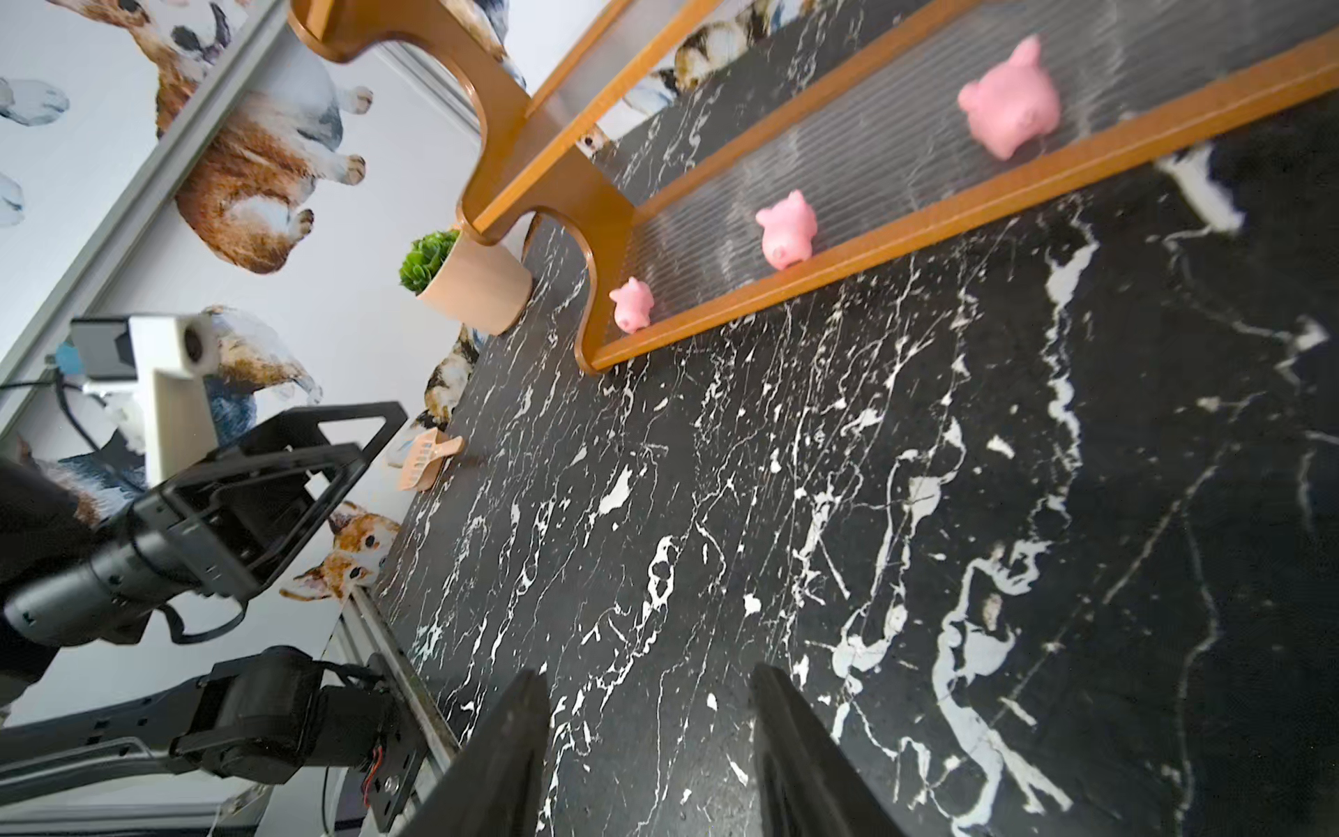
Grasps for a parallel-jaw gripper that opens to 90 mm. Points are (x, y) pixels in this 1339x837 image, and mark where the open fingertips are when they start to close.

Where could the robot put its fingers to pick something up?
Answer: [[951, 170], [1087, 103]]

